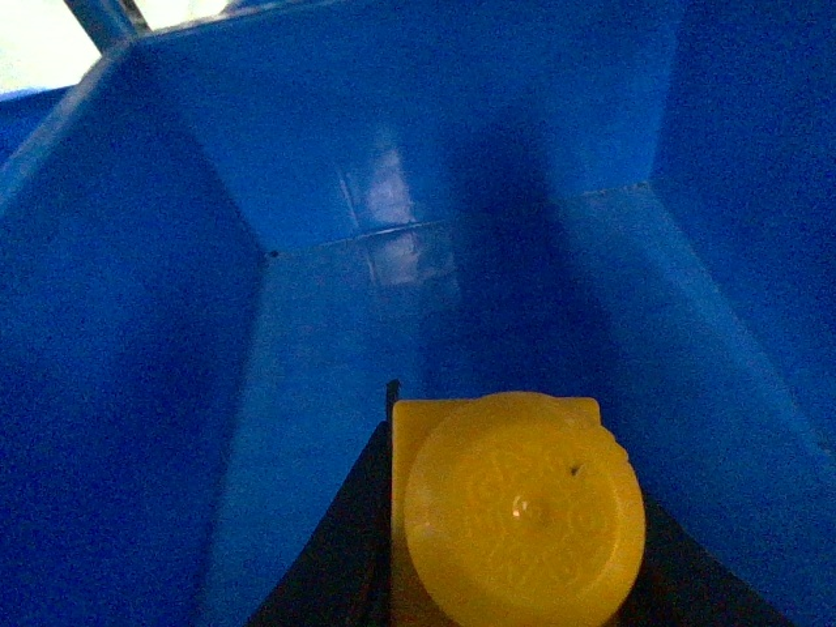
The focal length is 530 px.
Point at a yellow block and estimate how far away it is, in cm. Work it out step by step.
Location: (521, 502)
Edge pixels: (393, 510), (643, 508)
Size in the image = sqrt((643 - 393)^2 + (510 - 508)^2) = 250 px
Physical size ≈ 3.2 cm
Distance from the camera = focal length * physical size / size in the image = 530 * 3.2 / 250 = 6.8 cm
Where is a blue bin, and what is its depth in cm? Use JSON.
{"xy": [393, 196], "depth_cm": 39.7}
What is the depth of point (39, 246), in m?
0.217
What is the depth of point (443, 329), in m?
0.345
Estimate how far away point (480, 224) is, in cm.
40.4
